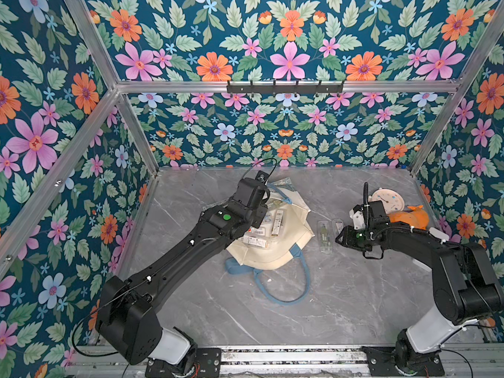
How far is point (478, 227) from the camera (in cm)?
90.7
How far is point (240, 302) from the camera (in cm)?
87.4
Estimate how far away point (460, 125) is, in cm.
97.3
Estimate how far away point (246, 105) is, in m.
1.029
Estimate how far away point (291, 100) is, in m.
1.016
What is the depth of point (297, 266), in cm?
93.9
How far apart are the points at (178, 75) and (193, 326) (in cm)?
81.9
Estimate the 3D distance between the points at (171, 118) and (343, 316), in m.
0.939
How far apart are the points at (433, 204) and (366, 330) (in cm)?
63.3
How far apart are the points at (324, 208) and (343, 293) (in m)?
0.339
